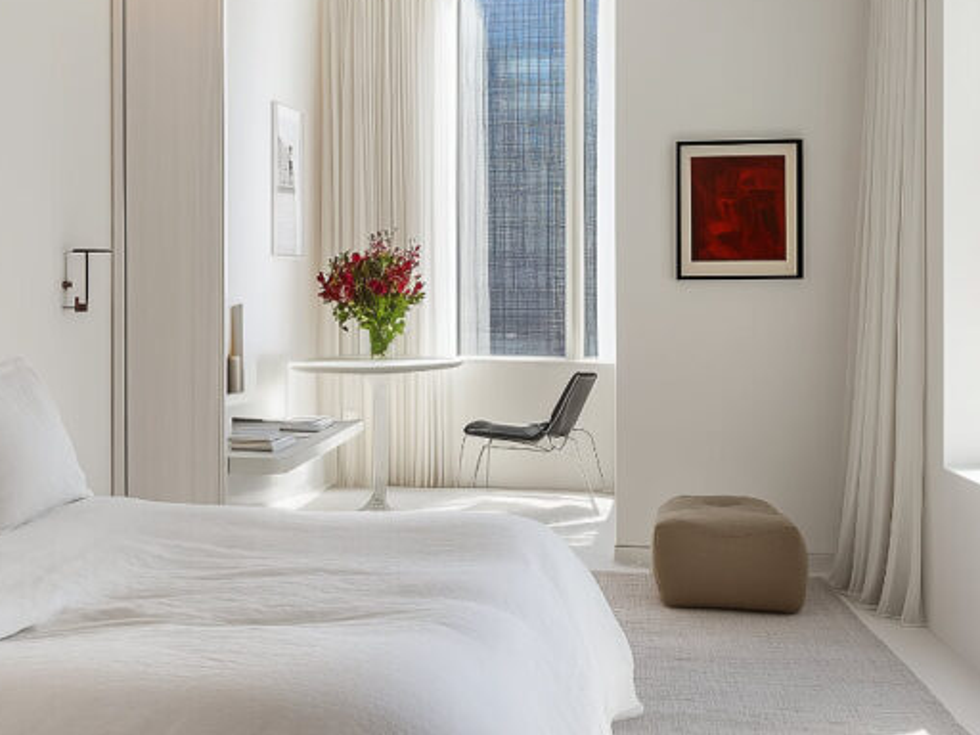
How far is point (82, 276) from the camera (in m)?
4.316
